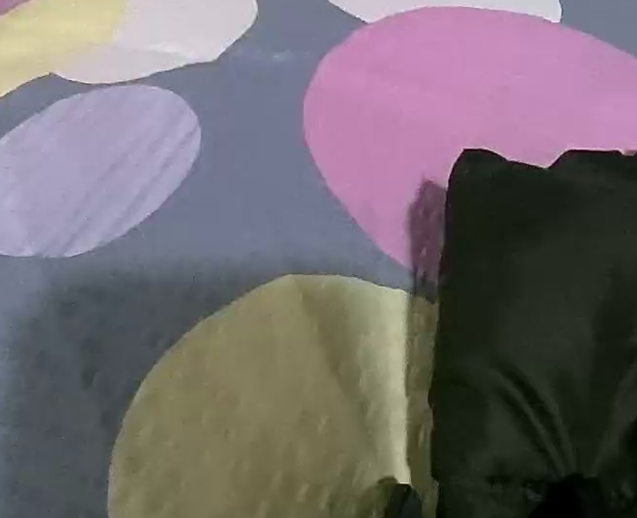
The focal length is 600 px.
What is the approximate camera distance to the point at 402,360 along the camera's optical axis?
13.1cm

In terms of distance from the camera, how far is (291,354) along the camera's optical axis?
0.131m

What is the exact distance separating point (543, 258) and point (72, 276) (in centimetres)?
11.8

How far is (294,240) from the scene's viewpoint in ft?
0.506

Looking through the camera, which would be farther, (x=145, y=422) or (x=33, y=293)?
(x=33, y=293)

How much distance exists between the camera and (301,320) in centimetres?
13.7

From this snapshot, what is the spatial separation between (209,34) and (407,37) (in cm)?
7.9

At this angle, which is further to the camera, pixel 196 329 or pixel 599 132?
pixel 599 132

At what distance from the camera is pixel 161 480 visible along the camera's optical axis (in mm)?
111

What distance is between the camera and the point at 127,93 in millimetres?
200

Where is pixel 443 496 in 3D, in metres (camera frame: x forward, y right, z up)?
(0.108, 0.023, -0.046)

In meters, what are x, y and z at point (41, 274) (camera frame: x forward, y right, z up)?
(0.147, -0.074, -0.001)

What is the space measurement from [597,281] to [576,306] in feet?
0.033

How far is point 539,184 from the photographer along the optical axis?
0.511 feet

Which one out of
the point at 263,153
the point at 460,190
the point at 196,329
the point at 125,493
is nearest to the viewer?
the point at 125,493

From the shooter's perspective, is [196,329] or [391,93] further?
[391,93]

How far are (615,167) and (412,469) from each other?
11.7cm

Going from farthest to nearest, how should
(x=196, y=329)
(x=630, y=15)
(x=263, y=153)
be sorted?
(x=630, y=15) → (x=263, y=153) → (x=196, y=329)

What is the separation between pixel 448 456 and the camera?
0.112m

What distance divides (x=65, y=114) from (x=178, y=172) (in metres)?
0.060

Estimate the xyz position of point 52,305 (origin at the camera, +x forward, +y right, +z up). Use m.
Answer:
(0.140, -0.068, -0.009)

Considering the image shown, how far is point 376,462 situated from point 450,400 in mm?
20

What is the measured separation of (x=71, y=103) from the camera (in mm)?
198
